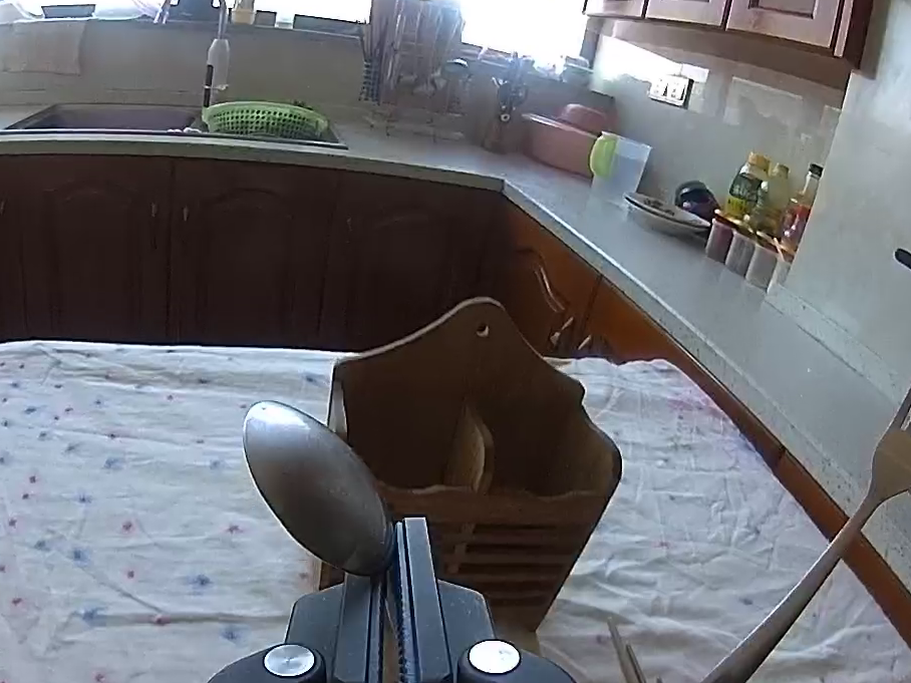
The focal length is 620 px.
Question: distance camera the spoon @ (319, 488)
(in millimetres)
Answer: ~105 mm

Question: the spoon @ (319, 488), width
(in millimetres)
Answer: ~18 mm

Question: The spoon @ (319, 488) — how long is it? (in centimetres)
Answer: ~3.8 cm

